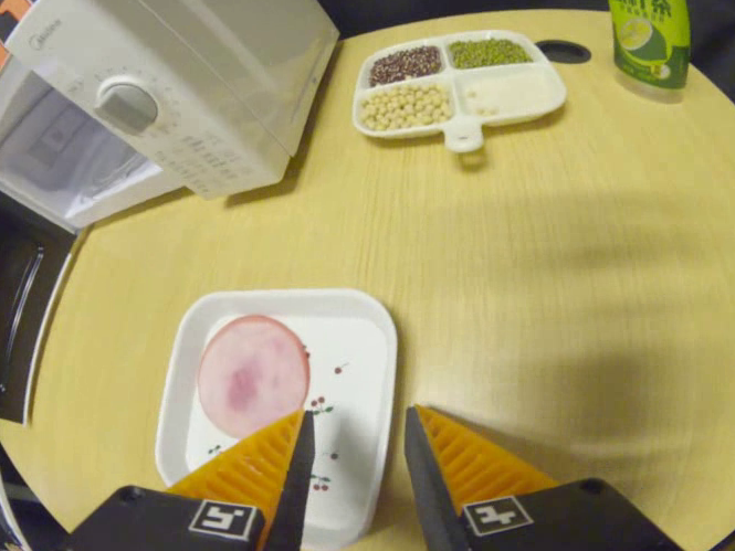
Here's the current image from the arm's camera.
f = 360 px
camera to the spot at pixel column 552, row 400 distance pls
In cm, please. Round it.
13 centimeters
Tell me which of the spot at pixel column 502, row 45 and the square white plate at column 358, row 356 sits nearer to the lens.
the square white plate at column 358, row 356
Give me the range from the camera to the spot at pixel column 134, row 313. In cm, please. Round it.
27 centimeters
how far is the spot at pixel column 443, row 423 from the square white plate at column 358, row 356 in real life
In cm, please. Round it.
6 centimeters
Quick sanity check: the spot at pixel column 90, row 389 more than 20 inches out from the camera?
no
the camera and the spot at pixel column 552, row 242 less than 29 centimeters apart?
yes
